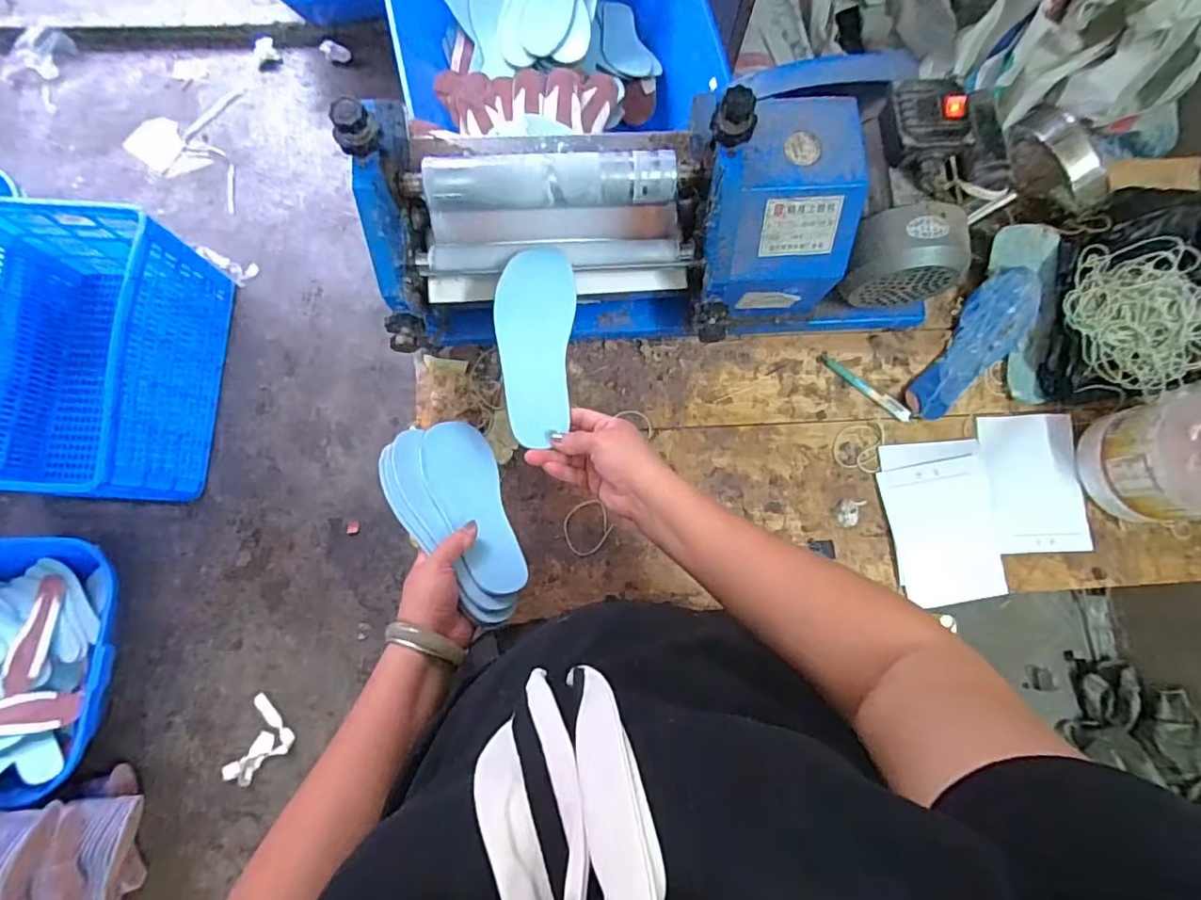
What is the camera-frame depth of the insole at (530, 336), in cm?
57.5
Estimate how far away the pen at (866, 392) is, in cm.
75.7
